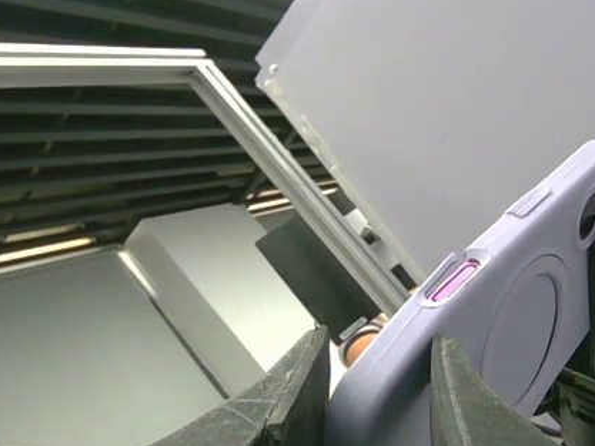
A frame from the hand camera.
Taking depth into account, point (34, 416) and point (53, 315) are 54.6 cm apart.
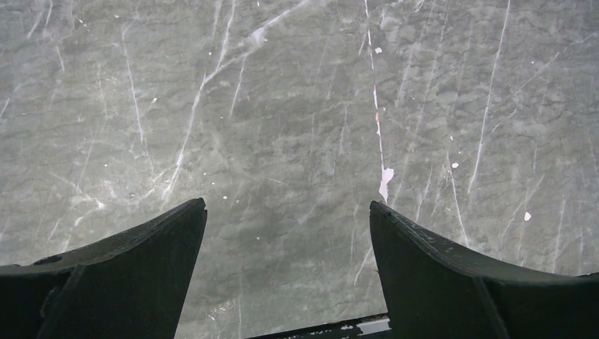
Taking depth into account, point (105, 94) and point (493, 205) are 38.4 cm apart.
